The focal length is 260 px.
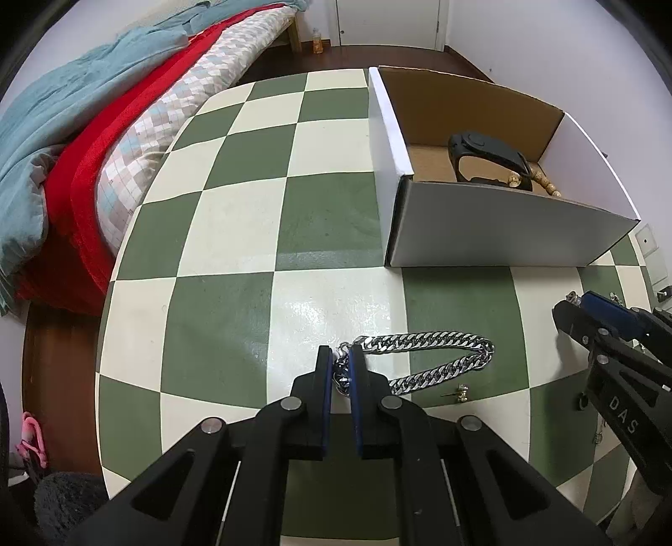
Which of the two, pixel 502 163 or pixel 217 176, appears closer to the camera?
pixel 502 163

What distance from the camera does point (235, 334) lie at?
139 mm

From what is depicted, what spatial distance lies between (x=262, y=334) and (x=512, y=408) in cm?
15.0

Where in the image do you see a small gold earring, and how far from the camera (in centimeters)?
(460,392), 11.7 centimeters

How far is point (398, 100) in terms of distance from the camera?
5.95 inches

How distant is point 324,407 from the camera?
80 mm

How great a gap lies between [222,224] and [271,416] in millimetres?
146

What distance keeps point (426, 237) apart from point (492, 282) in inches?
2.43

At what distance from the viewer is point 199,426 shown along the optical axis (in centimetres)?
6.1

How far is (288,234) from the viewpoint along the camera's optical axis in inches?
6.36

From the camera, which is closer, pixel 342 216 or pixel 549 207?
pixel 549 207

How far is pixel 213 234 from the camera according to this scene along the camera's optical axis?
0.548 feet

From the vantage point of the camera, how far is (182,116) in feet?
0.947

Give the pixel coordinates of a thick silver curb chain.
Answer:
(437, 355)

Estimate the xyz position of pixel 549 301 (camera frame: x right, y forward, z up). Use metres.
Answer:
(0.144, 0.131, -0.012)

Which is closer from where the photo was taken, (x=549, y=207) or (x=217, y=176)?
(x=549, y=207)

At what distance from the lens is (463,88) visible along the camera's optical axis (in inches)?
5.20

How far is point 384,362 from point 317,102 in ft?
0.863

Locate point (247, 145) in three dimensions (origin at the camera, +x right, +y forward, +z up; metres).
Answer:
(-0.085, 0.206, 0.130)
